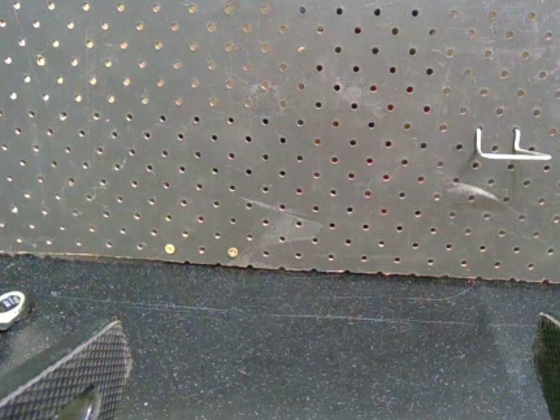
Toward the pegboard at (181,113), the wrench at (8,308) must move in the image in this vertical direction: up.
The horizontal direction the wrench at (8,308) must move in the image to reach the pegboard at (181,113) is right.
